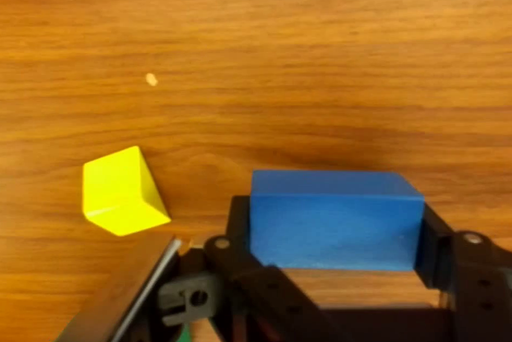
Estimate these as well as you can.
the blue block depth (inches): 6
